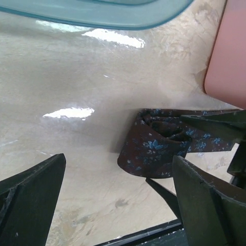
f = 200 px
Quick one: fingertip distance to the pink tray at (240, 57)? My estimate: 7.6 inches.
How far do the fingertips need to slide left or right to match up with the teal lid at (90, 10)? Estimate: 0.5 inches to the left.
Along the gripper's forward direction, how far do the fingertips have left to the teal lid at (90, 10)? About 1.8 inches along the axis.
